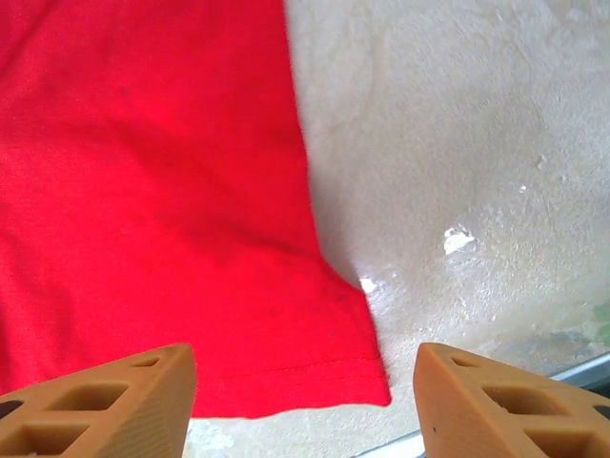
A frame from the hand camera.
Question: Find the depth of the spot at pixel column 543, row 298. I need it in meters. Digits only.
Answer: 0.126

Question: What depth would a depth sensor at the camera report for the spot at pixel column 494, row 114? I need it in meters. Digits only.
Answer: 0.113

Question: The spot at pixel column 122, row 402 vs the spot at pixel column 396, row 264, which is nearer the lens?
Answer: spot at pixel column 122, row 402

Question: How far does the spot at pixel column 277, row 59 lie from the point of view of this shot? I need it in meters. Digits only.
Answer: 0.119

